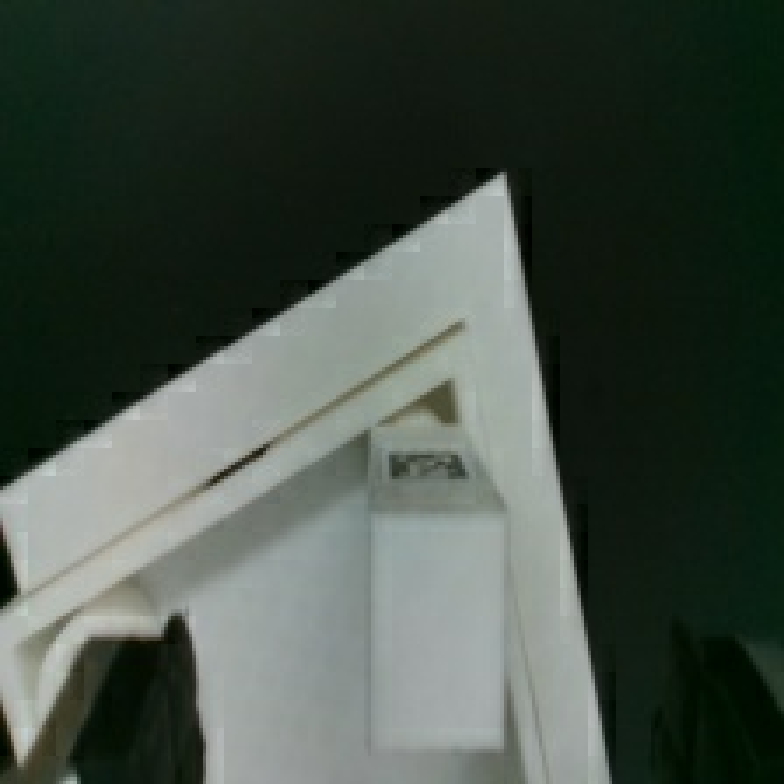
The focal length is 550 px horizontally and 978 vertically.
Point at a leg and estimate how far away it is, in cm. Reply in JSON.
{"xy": [435, 614], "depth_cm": 11.9}
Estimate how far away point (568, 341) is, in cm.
20.9
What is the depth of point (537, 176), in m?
0.204
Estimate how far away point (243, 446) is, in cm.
17.7
